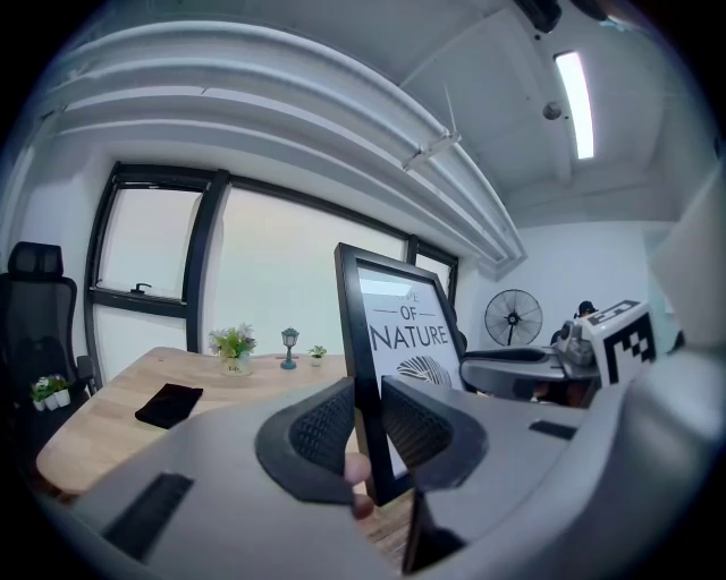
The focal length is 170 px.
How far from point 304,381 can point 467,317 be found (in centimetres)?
199.8

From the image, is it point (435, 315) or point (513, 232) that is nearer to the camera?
point (435, 315)

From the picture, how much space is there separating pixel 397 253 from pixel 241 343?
4.784 feet

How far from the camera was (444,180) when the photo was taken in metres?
1.015

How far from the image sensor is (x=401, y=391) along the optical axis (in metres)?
0.084

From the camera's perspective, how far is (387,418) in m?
0.095

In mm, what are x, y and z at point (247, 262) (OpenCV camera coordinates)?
(-780, -191, 980)

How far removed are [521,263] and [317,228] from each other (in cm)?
289.7

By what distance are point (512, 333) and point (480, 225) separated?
1.452 m

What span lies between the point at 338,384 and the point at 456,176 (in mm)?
1403

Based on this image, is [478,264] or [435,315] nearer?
[435,315]

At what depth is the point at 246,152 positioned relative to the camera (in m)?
0.634

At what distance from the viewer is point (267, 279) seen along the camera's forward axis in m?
1.052

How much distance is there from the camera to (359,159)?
968 millimetres

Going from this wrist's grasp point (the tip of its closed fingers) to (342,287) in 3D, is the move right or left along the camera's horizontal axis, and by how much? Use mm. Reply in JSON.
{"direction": "left", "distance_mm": 27}

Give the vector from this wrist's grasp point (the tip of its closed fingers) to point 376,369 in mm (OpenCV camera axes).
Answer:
(-1, 4, 7)

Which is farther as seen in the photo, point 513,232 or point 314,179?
point 513,232

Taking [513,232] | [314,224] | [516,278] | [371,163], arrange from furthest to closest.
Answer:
1. [516,278]
2. [513,232]
3. [314,224]
4. [371,163]

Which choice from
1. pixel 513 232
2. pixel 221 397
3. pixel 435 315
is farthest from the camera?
pixel 513 232

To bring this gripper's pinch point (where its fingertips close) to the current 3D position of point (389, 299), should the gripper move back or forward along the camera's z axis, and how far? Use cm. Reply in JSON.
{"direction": "forward", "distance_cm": 3.8}

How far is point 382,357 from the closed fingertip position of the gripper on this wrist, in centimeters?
1.4

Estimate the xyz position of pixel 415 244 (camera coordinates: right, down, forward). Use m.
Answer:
(0.492, -0.472, 1.632)

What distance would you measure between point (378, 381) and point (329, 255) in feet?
4.096

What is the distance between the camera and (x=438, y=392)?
7.6 centimetres

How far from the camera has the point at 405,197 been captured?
4.046 feet

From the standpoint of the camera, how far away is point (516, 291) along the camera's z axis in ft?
5.939

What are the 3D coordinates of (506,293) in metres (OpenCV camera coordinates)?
(1.880, 0.038, 1.913)
